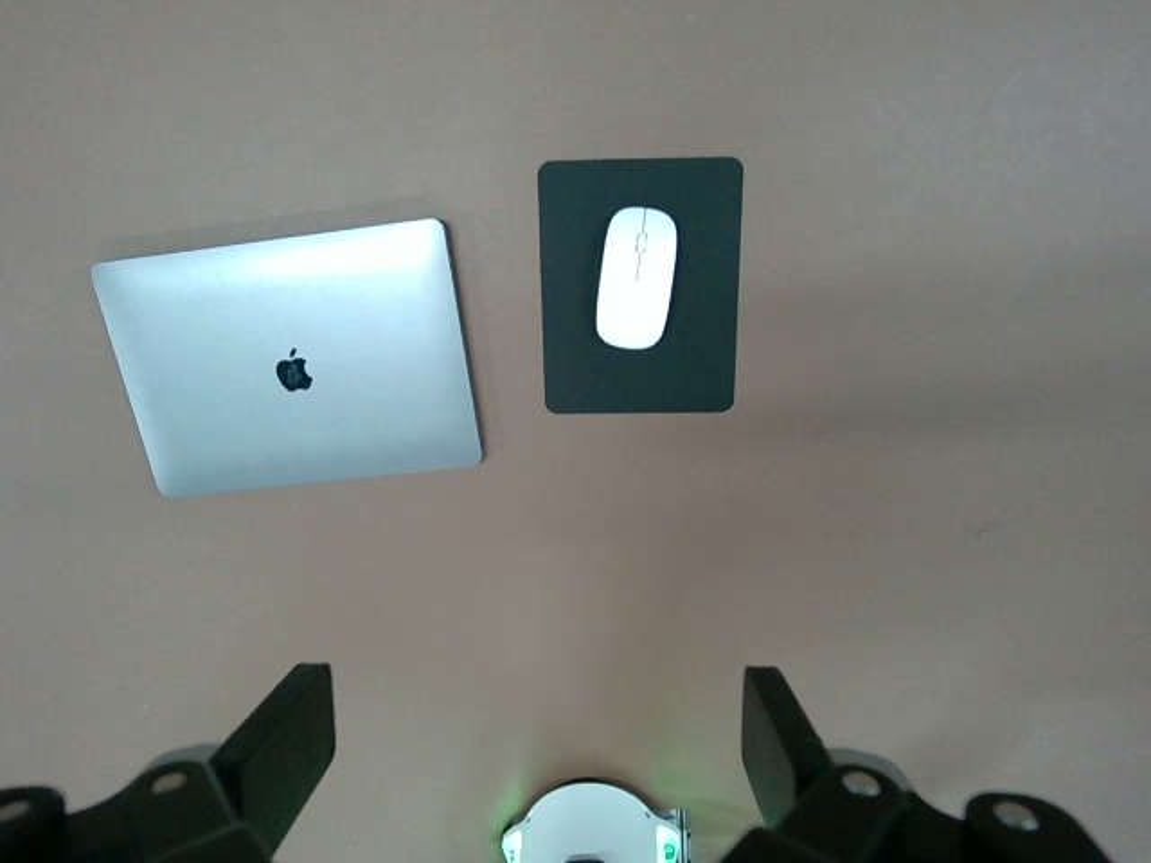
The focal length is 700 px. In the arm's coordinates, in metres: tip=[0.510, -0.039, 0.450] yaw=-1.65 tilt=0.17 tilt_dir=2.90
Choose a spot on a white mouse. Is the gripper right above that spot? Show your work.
White mouse: at (637, 274)
Where the gripper would land: (583, 377)
Gap right in the picture ≈ 0.045 m
Gap up in the picture ≈ 0.088 m
Picture right, in the arm's axes = (cos(yaw), sin(yaw)) = (cos(-1.65), sin(-1.65)) = (-0.079, -0.997)
Picture up, in the arm's axes = (-sin(yaw), cos(yaw)) = (0.997, -0.079)
Move = gap right × picture right + gap up × picture up = 0.045 × (-0.079, -0.997) + 0.088 × (0.997, -0.079) = (0.084, -0.052) m
New position = tip + move = (0.510, -0.039) + (0.084, -0.052) = (0.594, -0.091) m
Length of the move = √(0.084² + (-0.052)²) = 0.099 m
Lined up (within 0.02 m)? 0.099 ≥ 0.02, so no
